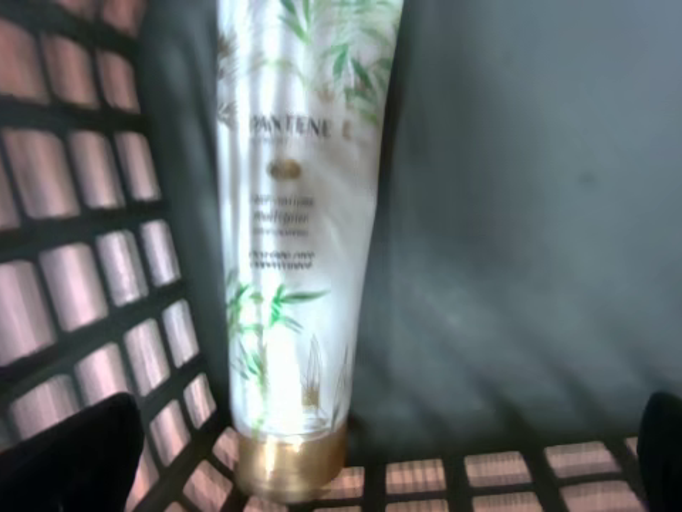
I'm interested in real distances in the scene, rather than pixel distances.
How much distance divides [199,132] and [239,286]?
0.072 meters

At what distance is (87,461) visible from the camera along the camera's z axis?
0.085 metres

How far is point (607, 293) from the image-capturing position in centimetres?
20.3

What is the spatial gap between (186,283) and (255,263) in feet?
0.158

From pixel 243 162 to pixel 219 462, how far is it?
0.413 feet

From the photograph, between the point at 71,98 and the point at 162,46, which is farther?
the point at 162,46

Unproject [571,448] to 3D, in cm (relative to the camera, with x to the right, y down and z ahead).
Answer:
(10.5, 8.8, 20.1)

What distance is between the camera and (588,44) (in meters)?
0.183

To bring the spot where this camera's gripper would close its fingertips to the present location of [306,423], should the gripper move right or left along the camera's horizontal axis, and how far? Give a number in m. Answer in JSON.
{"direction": "left", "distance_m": 0.021}

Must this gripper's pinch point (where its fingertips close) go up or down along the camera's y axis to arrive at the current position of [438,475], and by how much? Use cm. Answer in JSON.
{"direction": "down", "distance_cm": 6.4}

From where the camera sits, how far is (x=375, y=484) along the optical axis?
20.1cm

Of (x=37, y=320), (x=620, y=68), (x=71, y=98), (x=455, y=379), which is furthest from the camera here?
(x=455, y=379)

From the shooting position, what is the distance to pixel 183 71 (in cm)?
20.3

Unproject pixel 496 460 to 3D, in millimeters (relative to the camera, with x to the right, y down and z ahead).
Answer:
(71, 93, 203)

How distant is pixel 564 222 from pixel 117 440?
7.28 inches

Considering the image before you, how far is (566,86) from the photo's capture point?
7.36 inches

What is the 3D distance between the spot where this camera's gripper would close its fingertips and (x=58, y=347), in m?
0.103

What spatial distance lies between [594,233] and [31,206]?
0.694 feet

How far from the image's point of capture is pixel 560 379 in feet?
0.698

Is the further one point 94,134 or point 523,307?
point 523,307

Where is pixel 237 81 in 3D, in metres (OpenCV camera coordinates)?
(-0.040, -0.067, 0.182)

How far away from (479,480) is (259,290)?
0.125 meters

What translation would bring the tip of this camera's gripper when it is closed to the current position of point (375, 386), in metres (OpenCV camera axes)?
(0.010, 0.029, 0.127)

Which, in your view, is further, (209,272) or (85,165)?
(209,272)

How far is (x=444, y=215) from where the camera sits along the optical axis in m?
0.203

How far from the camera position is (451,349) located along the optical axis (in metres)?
0.216

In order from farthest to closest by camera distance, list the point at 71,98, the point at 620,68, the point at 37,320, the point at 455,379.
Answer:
the point at 455,379 > the point at 620,68 > the point at 71,98 > the point at 37,320
